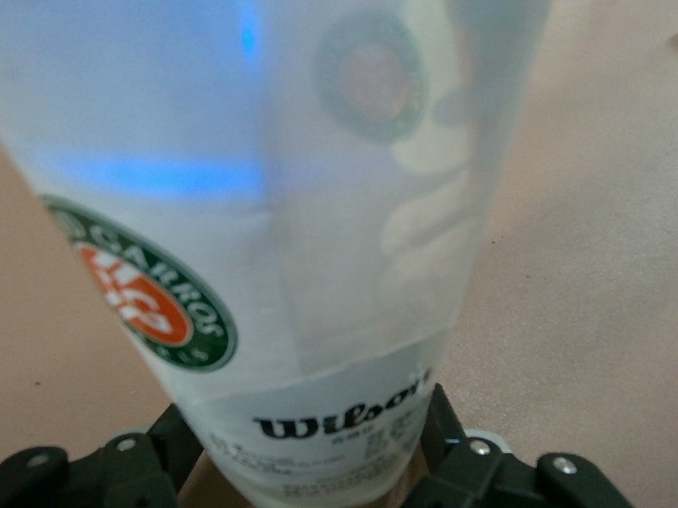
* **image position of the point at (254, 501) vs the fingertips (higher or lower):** Lower.
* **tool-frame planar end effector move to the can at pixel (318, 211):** Right 1 centimeter, up 8 centimeters.
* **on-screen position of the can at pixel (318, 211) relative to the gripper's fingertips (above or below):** Above.
